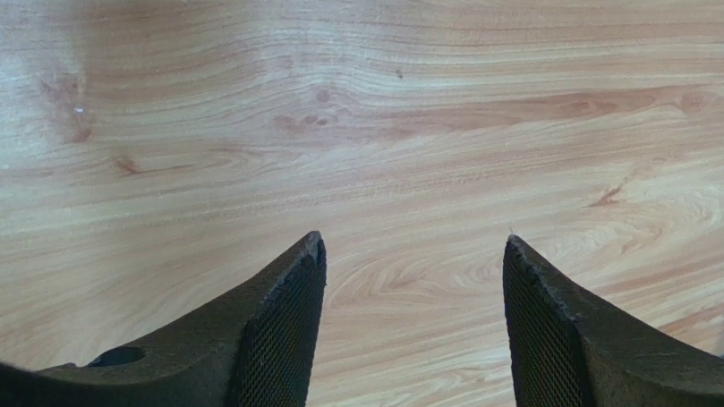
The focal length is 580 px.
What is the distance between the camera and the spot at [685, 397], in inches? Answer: 2 in
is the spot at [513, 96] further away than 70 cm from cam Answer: No
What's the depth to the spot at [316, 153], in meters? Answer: 0.25 m
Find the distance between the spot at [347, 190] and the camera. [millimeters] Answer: 266 mm
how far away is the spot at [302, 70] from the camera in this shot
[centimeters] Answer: 23 cm
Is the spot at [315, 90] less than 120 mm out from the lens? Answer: No
